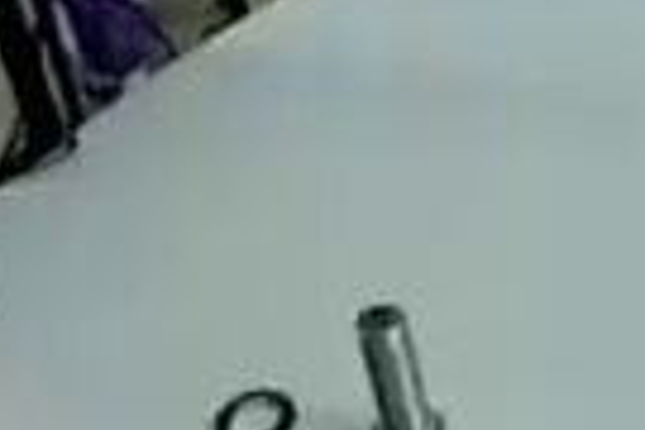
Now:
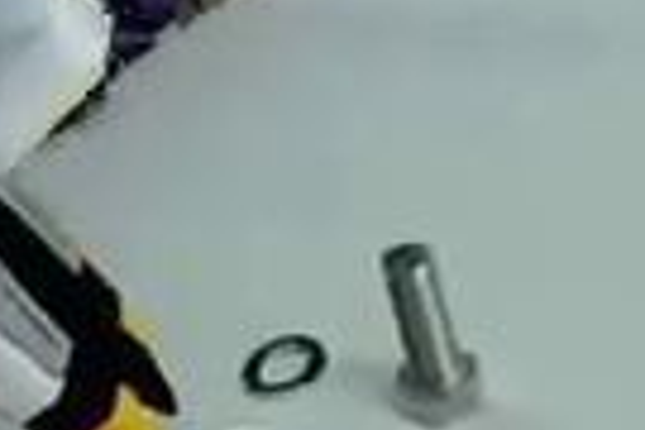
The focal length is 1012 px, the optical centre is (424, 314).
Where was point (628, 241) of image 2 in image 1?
[597, 304]
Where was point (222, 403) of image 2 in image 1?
out of view
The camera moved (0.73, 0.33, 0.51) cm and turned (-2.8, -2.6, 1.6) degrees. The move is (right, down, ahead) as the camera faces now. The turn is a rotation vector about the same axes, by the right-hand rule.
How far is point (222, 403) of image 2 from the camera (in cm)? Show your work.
Same point in image 1: out of view, so can't triangulate
Depth ≈ 40.3 cm
